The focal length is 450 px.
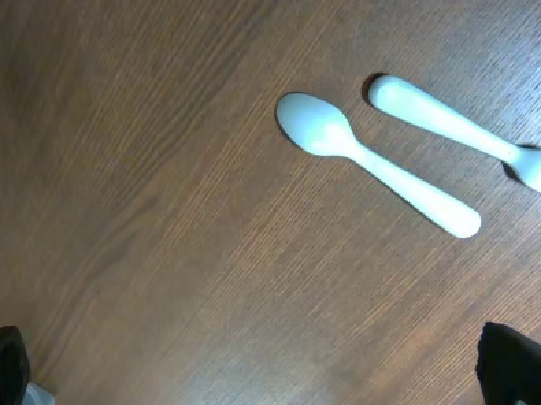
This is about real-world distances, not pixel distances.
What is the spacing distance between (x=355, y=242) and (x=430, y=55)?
0.134 m

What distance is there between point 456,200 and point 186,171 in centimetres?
18.5

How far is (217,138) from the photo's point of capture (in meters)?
0.300

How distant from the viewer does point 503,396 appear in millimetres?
90

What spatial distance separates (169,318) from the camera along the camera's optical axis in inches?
14.04

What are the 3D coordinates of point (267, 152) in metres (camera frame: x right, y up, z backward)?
(-0.002, 0.034, -0.302)

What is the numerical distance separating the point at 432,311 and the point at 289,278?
109 millimetres

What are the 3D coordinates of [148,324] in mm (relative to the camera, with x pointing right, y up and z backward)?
(-100, -100, -360)

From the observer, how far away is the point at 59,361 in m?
0.380

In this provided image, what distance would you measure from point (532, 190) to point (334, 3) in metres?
0.179

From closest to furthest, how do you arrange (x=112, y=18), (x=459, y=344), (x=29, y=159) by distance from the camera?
(x=112, y=18) < (x=29, y=159) < (x=459, y=344)

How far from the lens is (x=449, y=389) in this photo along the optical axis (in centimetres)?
36.9

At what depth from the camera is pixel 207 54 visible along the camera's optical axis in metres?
0.280

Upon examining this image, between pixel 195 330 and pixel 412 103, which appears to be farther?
pixel 195 330

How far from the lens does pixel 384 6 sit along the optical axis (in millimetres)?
266

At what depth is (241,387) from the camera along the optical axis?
0.379 meters

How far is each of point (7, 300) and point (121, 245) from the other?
0.119m

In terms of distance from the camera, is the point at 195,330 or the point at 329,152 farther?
the point at 195,330

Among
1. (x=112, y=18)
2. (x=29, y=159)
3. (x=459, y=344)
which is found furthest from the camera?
(x=459, y=344)

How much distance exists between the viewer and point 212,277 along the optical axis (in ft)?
1.116

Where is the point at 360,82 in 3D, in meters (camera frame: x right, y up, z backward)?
(0.057, 0.076, -0.283)

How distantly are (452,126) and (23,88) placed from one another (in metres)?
0.286

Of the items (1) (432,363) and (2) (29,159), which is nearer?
(2) (29,159)
